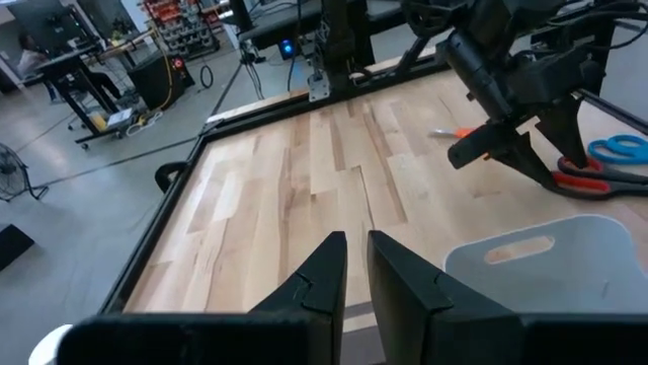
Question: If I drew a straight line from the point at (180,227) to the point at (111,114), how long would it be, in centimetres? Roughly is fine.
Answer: 465

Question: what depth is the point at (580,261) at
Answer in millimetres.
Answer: 282

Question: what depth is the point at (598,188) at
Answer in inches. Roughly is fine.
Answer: 15

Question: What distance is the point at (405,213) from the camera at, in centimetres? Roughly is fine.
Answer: 44

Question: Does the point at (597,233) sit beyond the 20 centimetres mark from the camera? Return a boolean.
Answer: true

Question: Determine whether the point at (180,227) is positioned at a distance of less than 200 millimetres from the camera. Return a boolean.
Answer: false

